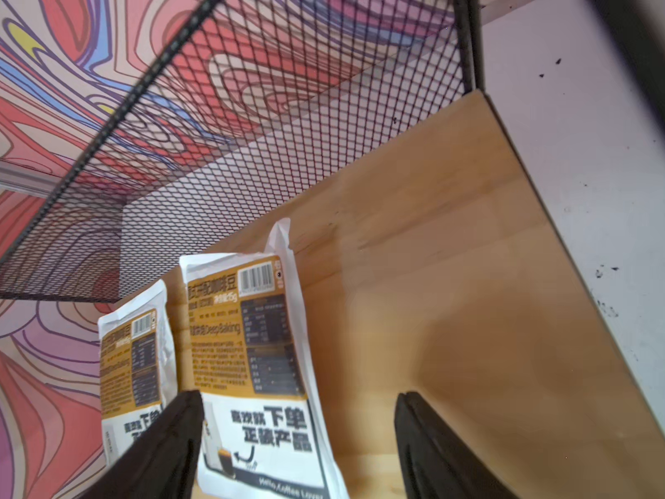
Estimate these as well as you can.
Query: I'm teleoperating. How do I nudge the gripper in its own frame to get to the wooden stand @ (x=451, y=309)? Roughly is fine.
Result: 6 cm to the right / 2 cm up / 2 cm forward
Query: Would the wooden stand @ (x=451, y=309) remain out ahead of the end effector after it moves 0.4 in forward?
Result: yes
